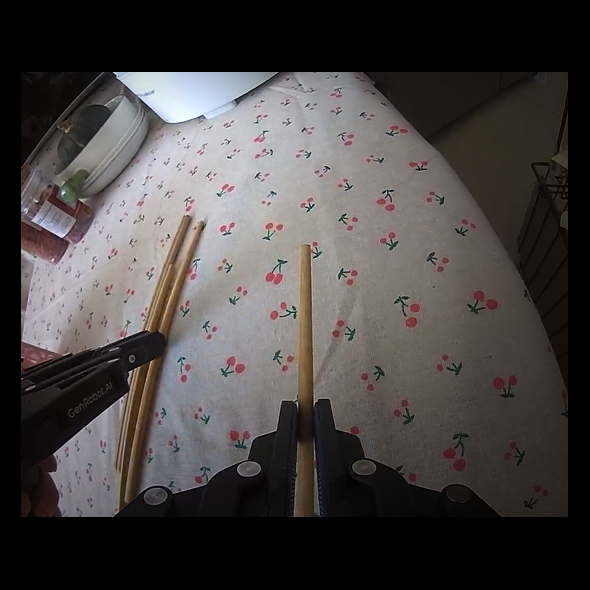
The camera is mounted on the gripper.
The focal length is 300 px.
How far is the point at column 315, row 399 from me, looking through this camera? about 15.5cm
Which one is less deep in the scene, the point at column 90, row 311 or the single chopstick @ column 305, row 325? the single chopstick @ column 305, row 325
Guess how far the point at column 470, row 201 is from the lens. about 16.3cm
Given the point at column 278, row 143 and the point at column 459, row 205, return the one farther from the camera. the point at column 278, row 143
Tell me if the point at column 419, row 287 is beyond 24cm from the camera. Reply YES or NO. NO
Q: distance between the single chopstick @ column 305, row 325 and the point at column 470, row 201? about 13.1cm
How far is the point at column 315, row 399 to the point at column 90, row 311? about 26.2cm
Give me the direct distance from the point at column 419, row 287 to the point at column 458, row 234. about 4.2cm
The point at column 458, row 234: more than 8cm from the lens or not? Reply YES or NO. YES
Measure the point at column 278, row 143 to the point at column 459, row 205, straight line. about 16.3cm
